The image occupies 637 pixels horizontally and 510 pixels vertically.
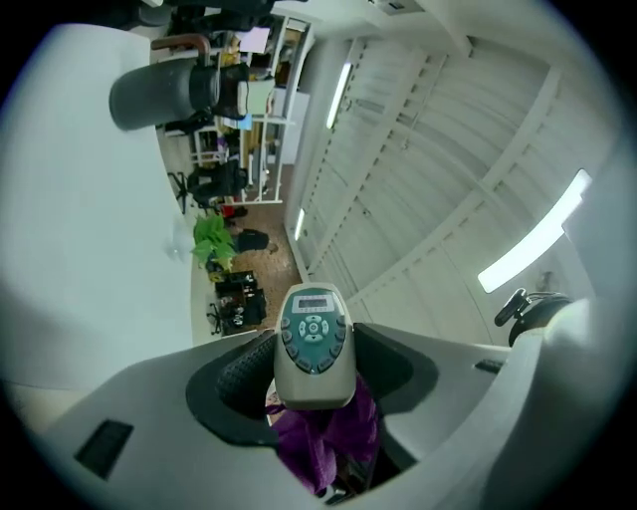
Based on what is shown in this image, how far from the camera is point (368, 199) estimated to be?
2455mm

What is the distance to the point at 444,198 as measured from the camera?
4.441ft

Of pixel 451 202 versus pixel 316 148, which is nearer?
pixel 451 202

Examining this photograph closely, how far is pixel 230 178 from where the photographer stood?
5.337 feet

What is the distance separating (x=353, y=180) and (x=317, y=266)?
2.869 meters

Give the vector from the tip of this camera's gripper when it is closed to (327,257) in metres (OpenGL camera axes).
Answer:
(0.306, -0.083, -4.009)

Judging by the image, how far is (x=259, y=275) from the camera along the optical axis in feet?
14.689

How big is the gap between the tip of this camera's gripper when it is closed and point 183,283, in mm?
648

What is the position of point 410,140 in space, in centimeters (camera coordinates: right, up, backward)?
(123.0, 146.3, -151.0)

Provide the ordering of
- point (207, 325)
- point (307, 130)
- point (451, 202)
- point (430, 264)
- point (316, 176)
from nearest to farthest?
point (451, 202) → point (430, 264) → point (207, 325) → point (307, 130) → point (316, 176)

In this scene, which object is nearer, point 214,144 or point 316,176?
point 214,144

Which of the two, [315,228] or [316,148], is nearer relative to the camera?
[316,148]

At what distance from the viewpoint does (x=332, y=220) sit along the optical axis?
3.406 m

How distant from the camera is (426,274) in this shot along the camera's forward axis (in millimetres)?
1684

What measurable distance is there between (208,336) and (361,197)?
149.09 inches

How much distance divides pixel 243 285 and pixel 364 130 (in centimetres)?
445.2

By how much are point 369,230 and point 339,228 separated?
923 millimetres

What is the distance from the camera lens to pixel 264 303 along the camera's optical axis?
140.13 inches

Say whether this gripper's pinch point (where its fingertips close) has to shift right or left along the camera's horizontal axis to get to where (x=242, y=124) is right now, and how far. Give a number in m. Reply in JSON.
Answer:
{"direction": "left", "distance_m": 1.056}

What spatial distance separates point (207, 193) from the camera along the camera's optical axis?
5.311ft

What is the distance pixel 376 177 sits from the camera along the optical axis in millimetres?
2190

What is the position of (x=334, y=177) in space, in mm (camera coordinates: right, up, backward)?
(417, 1700, -3197)

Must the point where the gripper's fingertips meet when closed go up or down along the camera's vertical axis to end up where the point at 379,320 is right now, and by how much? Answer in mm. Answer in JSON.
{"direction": "down", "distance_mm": 1210}

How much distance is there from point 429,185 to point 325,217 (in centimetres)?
263.3

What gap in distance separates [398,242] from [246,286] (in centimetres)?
375.5

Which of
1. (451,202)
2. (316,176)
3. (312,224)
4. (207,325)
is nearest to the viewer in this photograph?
(451,202)

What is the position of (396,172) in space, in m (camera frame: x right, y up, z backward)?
(1.141, 1.138, -1.851)
